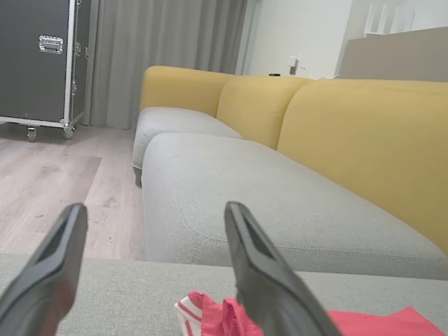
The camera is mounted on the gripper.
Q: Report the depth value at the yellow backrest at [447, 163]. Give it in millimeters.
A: 872 millimeters
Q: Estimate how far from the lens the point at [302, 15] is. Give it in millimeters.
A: 2413 millimeters
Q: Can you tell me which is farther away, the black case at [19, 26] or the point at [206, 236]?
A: the black case at [19, 26]
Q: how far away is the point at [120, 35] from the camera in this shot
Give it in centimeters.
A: 331.9 centimeters
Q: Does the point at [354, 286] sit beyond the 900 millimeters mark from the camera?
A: no
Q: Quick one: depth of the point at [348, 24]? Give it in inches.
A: 75.1 inches
